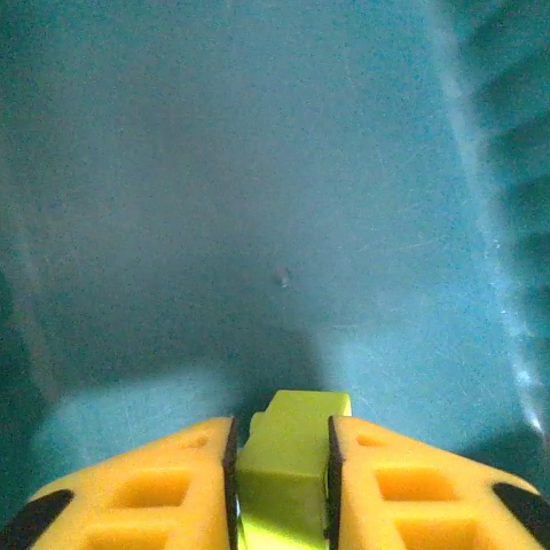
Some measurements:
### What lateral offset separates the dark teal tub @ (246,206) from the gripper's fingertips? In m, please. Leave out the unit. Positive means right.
-0.009

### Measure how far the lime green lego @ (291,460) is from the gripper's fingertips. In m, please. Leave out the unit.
0.009

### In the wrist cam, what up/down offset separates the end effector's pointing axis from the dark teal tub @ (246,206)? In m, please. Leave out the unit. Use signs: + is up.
0.036

